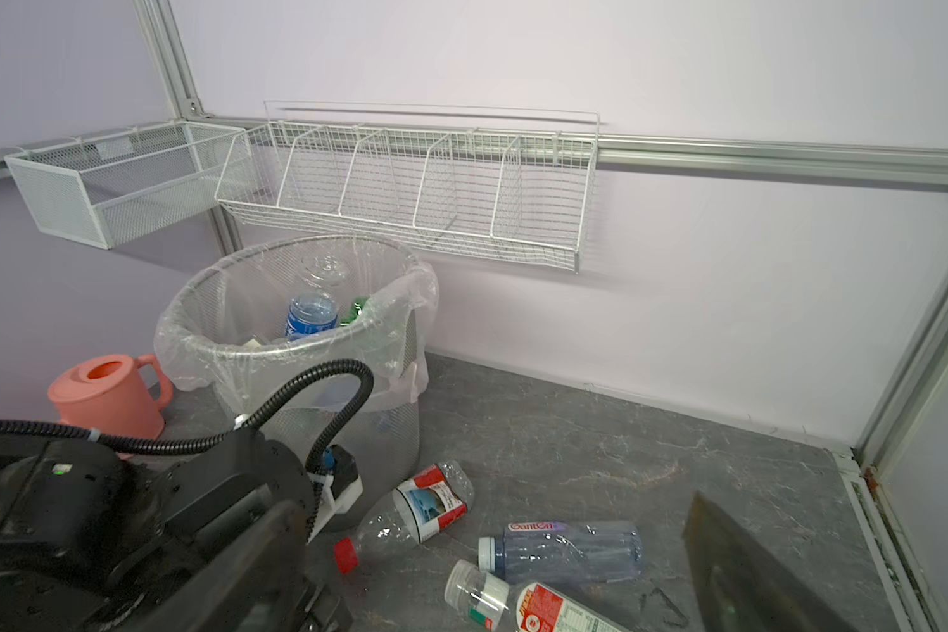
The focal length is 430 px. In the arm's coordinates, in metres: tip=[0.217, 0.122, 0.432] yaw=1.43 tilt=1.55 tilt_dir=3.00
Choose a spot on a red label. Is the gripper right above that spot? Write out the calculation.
Red label: pixel (544, 604)
Where the gripper would land: below the image
Offset right in the image ≈ 0.045 m
Offset up in the image ≈ 0.168 m
Image right, in the arm's axes = (cos(yaw), sin(yaw)) = (cos(1.43), sin(1.43)) = (0.140, 0.990)
Image up, in the arm's axes = (-sin(yaw), cos(yaw)) = (-0.990, 0.140)
Move = offset right × image right + offset up × image up = 0.045 × (0.140, 0.990) + 0.168 × (-0.990, 0.140) = (-0.160, 0.068) m
Goal = tip + move = (0.217, 0.122) + (-0.160, 0.068) = (0.057, 0.190) m
Length of the move = √((-0.160)² + 0.068²) = 0.174 m
Lined up (within 0.02 m)? 0.174 ≥ 0.02, so no
